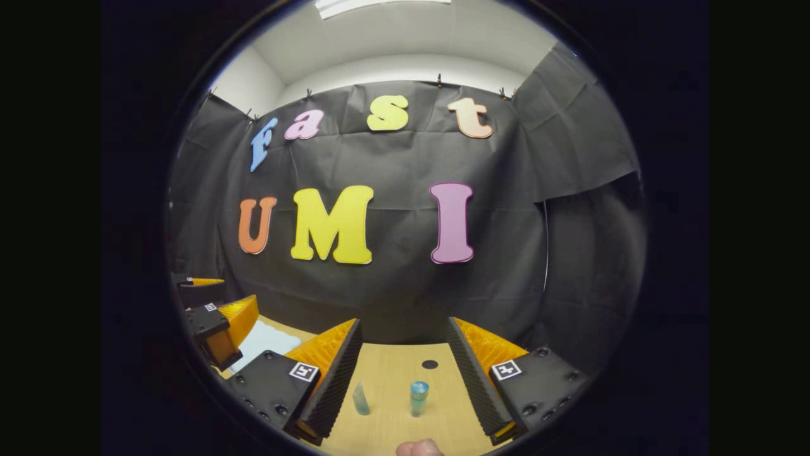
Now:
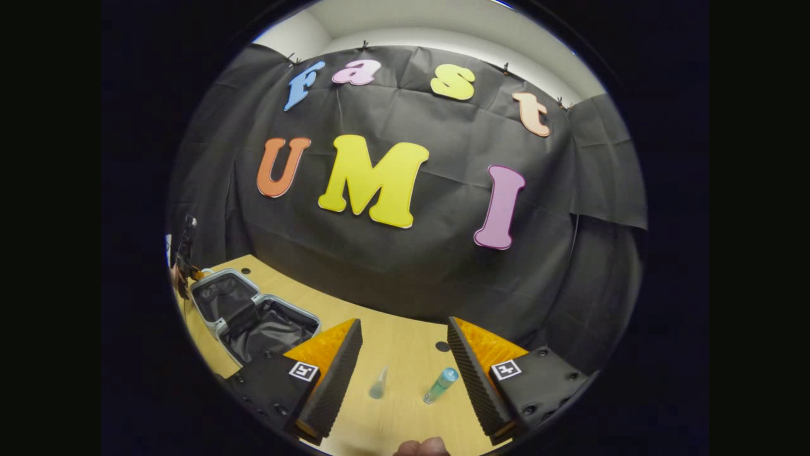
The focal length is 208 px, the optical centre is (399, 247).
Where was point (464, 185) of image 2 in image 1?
[411, 211]
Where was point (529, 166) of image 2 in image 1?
[475, 172]
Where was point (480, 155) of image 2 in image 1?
[423, 178]
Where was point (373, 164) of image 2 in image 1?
[328, 212]
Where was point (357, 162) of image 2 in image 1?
[314, 213]
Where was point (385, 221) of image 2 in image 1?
[348, 261]
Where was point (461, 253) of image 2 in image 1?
[424, 275]
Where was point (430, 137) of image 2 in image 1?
[373, 174]
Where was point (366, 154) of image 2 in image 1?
[321, 204]
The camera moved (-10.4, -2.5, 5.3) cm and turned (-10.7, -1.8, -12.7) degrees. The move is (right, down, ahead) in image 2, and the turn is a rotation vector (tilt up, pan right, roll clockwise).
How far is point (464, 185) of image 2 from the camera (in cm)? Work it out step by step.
Same point in image 1: (411, 211)
Lens distortion: too large to triangulate
Depth ≈ 64.9 cm
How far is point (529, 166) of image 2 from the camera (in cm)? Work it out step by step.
Same point in image 1: (475, 172)
Lens distortion: too large to triangulate
Depth ≈ 60.6 cm
